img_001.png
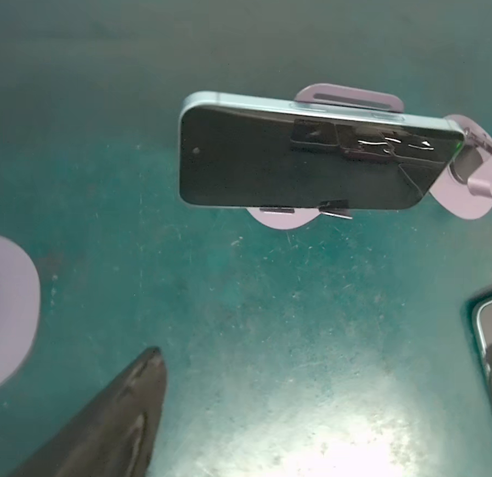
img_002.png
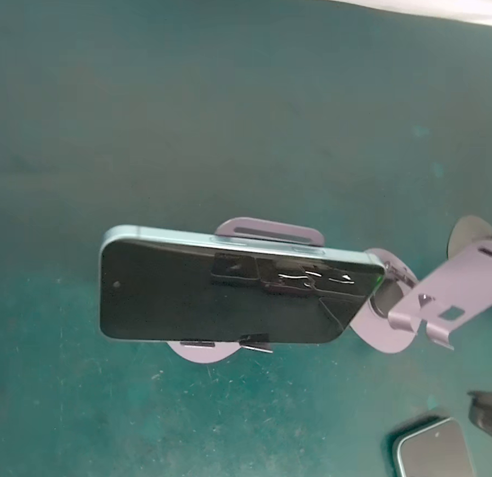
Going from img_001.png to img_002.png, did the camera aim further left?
No.
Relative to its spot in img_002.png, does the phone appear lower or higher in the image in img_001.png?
Higher.
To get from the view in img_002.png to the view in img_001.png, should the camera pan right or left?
Left.
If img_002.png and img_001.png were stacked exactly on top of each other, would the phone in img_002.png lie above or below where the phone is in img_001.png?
Below.
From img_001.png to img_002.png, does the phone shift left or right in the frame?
Left.
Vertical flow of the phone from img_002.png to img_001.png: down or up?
Up.
